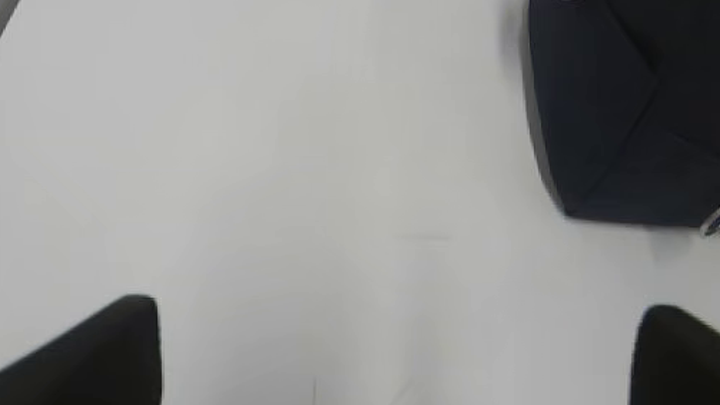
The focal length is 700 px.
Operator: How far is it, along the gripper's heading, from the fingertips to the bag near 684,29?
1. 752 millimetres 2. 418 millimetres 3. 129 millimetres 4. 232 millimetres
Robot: 4
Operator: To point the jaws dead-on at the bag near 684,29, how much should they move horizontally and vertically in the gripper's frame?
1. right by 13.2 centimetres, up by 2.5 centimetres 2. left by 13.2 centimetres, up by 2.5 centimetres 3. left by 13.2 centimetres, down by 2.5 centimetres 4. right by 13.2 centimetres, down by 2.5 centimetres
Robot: 1
